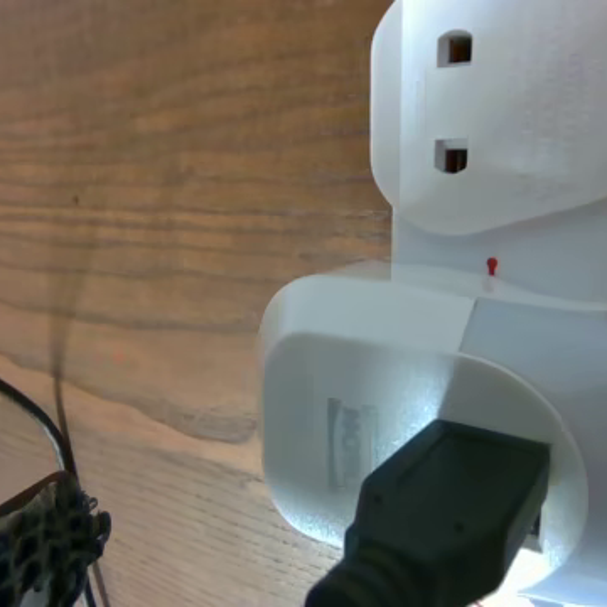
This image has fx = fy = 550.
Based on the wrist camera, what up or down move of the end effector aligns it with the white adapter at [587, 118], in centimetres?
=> up 6.1
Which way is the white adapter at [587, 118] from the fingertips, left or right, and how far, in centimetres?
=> right 4.0
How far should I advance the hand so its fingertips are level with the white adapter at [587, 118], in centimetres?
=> 2.0
